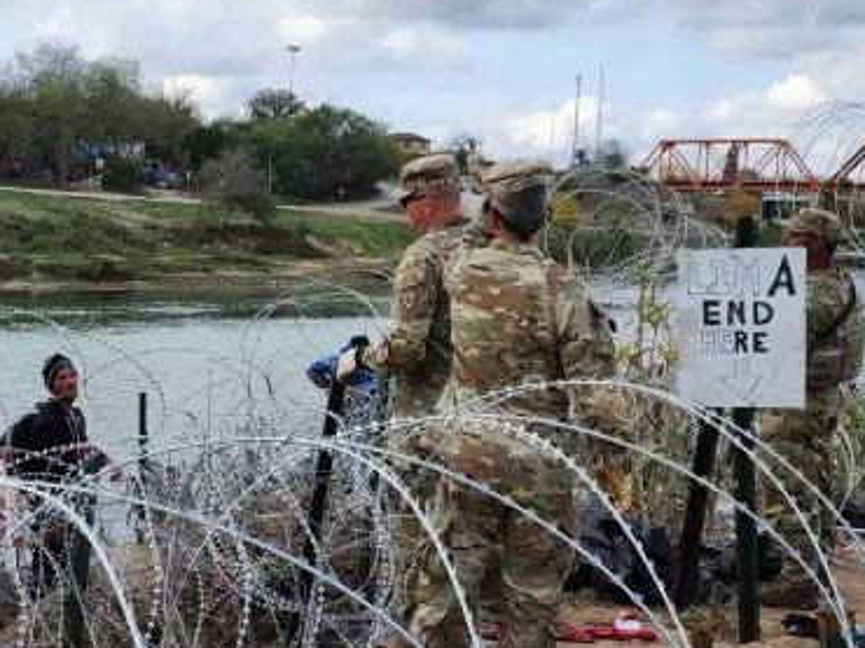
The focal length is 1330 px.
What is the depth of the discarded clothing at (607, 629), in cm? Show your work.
Endpoints: (559, 631), (655, 630)
Actual size ≈ 39.1 cm
Apparent size = √((655 − 559)² + (631 − 630)²) = 96 px
Depth = focal length × actual size ÷ apparent size = 1330 × 39.1 ÷ 96 = 541.7 cm
